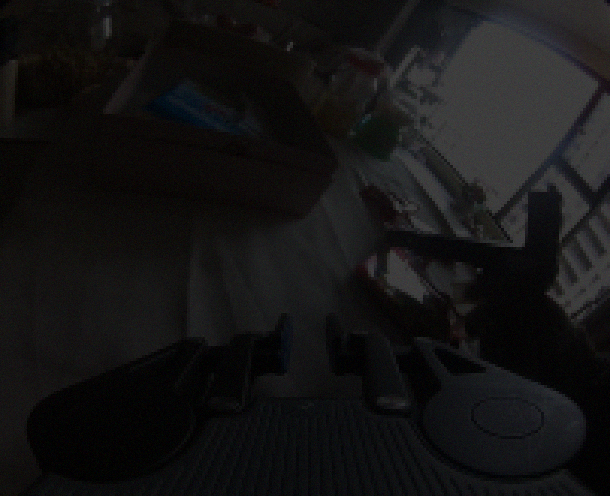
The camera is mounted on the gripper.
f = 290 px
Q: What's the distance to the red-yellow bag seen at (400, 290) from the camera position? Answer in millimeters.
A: 231 millimeters.
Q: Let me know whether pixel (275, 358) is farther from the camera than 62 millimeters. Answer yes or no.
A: Yes.
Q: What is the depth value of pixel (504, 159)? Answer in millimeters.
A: 2257 millimeters.
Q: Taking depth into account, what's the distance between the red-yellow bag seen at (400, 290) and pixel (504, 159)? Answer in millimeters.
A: 2960 millimeters.
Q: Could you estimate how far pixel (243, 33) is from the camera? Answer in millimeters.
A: 299 millimeters.
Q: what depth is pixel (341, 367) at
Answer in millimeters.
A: 100 millimeters.
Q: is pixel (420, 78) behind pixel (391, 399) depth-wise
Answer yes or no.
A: Yes.
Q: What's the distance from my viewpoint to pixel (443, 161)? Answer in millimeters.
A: 2842 millimeters.
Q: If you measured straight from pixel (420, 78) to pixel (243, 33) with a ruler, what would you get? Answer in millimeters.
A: 3432 millimeters.
